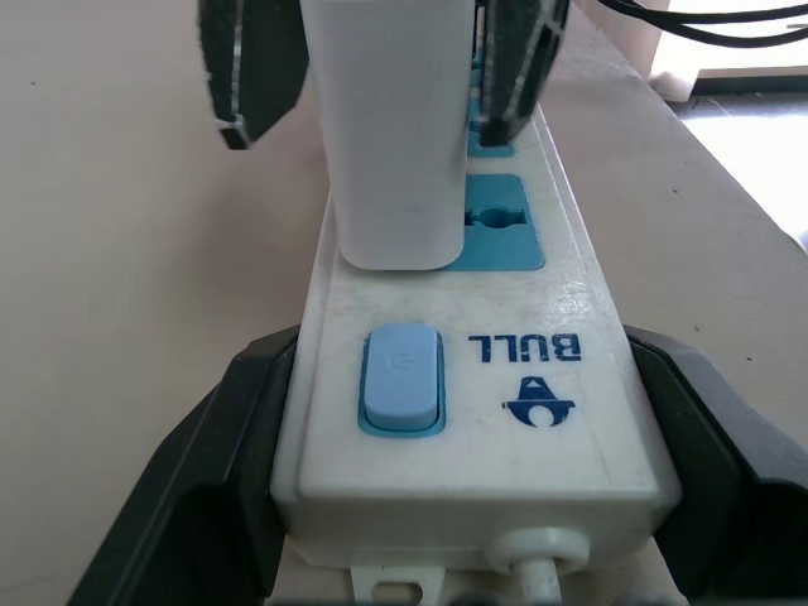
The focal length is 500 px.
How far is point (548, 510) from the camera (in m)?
0.068
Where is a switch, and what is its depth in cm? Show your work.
Location: (402, 352)
Edge pixels: (364, 377), (439, 377)
Size in pixels = 439 - 364 = 75 px
True size ~ 1.1 cm
Depth = focal length * true size / size in pixels = 500 * 1.1 / 75 = 7.3 cm
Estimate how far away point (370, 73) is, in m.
0.069
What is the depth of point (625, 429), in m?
0.072
